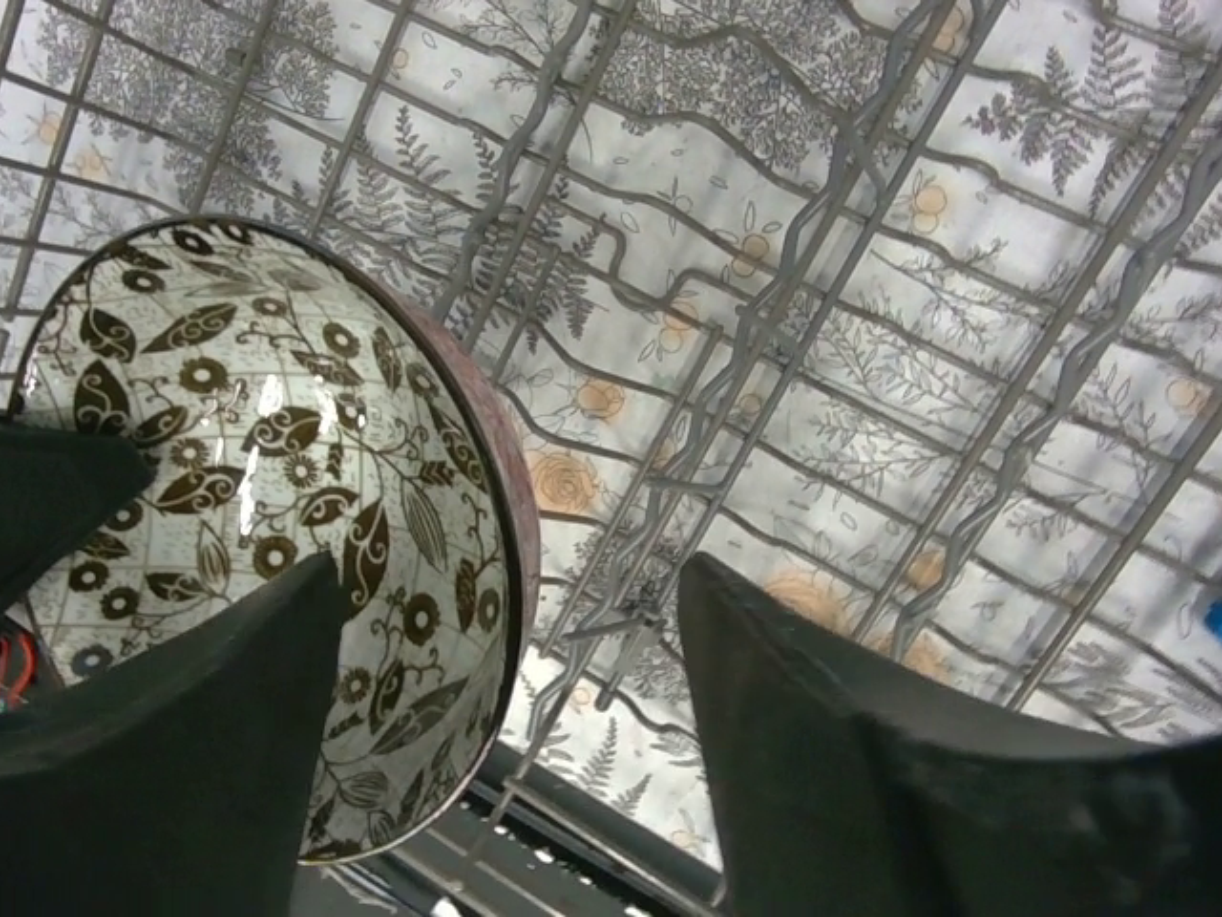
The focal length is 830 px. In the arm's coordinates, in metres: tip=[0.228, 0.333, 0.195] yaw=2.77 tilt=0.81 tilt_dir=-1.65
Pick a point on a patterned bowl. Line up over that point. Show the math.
Patterned bowl: pixel (304, 405)
Spot straight below the gripper: (507, 569)
Gap right in the picture ≈ -0.055 m
Gap up in the picture ≈ 0.028 m
Picture right, in the arm's axes = (cos(yaw), sin(yaw)) = (cos(2.77), sin(2.77)) = (-0.932, 0.363)
Picture up, in the arm's axes = (-sin(yaw), cos(yaw)) = (-0.363, -0.932)
Move = gap right * picture right + gap up * picture up = -0.055 * (-0.932, 0.363) + 0.028 * (-0.363, -0.932) = (0.041, -0.046) m
Target = tip + move = (0.228, 0.333) + (0.041, -0.046) = (0.269, 0.287) m
Length of the move = sqrt(0.041^2 + (-0.046)^2) = 0.062 m
Lined up before the move (within 0.02 m)? 0.062 >= 0.02, so no
